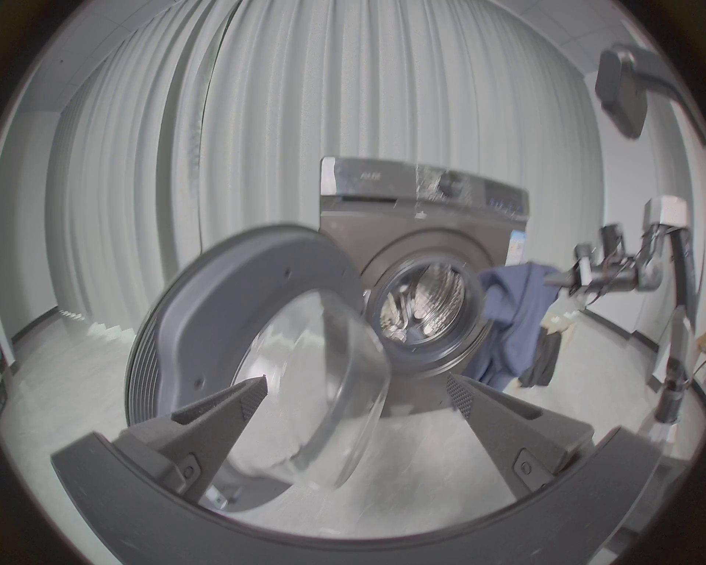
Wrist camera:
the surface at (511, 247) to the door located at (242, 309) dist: 25 in.
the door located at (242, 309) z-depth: 6 in.
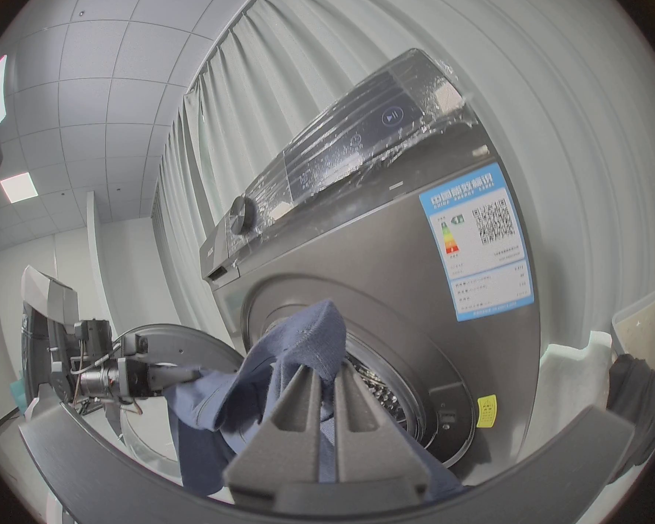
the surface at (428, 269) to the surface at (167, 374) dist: 13 in.
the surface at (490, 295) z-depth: 5 in.
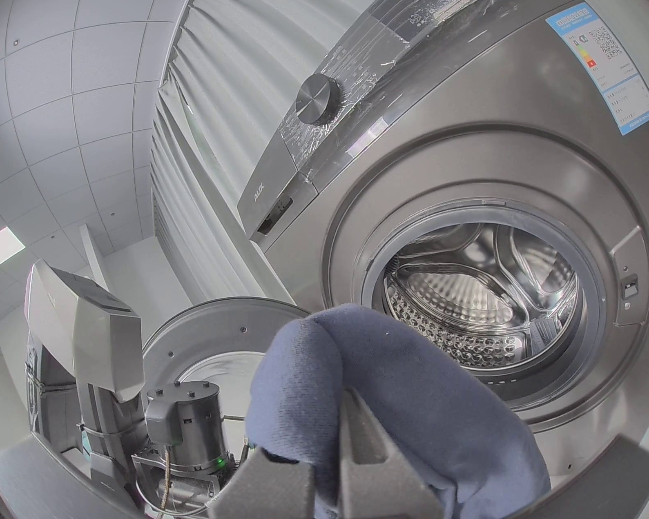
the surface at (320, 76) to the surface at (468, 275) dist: 20 in.
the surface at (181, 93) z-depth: 51 in.
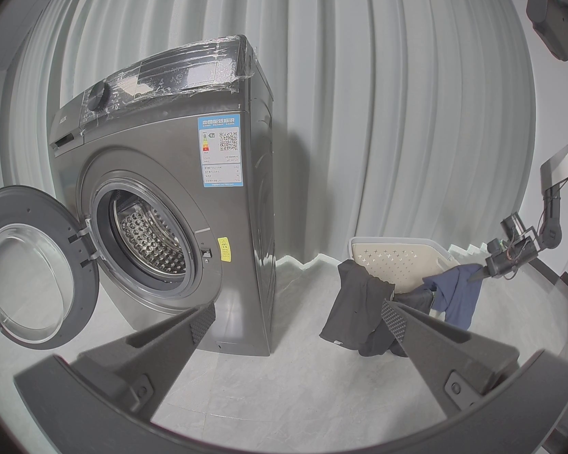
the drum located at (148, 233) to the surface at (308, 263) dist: 32 in.
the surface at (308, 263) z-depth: 41 in.
